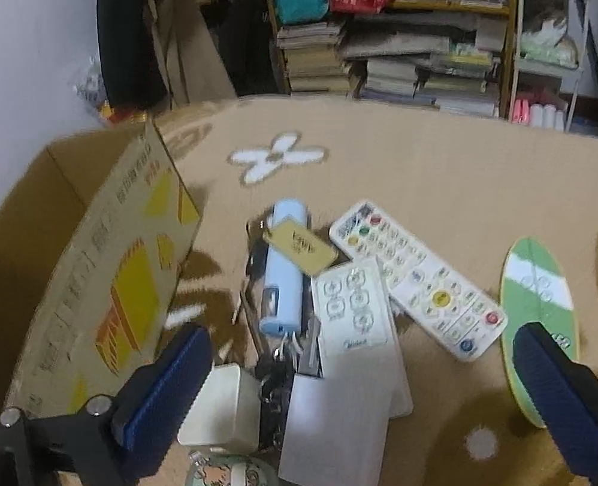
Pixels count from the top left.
| nearer of the spot at column 127, row 65 and the spot at column 93, row 137 | the spot at column 93, row 137 |
| sensor-to-spot at column 454, row 62 distance | 0.87 m |
| the spot at column 509, row 161 depth from viewpoint | 0.31 m |
| deeper of the spot at column 307, row 106 and the spot at column 88, row 287 | the spot at column 307, row 106 |
| sensor-to-spot at column 214, row 383 distance | 0.21 m |
| point-to-point distance the spot at column 214, row 383–the spot at column 509, row 161 | 0.32 m |
| the spot at column 307, row 106 ↔ the spot at column 93, row 137 distance | 0.28 m |
